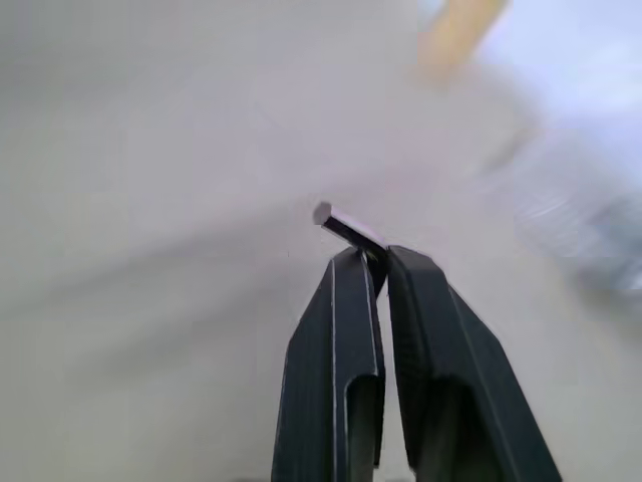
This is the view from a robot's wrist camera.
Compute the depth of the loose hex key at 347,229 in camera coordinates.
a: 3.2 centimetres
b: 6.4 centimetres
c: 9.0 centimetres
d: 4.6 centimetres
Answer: c
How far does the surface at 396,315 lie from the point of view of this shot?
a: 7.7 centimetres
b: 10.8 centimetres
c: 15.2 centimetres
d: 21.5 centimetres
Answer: a
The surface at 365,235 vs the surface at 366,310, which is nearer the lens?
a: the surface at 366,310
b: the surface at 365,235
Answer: a
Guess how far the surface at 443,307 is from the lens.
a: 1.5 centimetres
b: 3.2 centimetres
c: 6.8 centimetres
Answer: c
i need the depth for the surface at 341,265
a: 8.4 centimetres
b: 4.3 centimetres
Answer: a
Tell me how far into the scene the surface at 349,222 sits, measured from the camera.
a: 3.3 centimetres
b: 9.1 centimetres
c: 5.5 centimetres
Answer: b
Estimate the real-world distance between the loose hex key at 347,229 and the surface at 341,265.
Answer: 1.0 centimetres
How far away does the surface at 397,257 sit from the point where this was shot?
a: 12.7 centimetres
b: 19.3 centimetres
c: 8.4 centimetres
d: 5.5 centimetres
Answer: c
